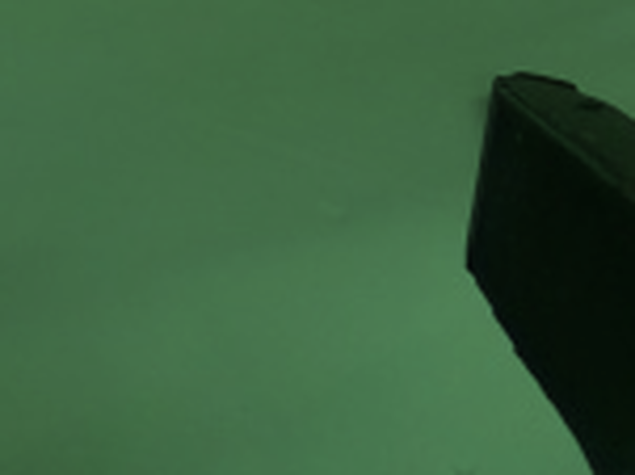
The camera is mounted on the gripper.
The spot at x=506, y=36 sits 0.25 m from the camera.
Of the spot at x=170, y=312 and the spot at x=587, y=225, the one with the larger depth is the spot at x=170, y=312.
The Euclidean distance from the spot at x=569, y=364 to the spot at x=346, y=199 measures 0.10 m.
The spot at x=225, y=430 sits 0.15 m from the camera.
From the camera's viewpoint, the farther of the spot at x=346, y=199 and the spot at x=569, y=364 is the spot at x=346, y=199.
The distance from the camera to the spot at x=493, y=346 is 0.18 m.
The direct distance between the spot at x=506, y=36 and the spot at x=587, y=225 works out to 0.16 m.
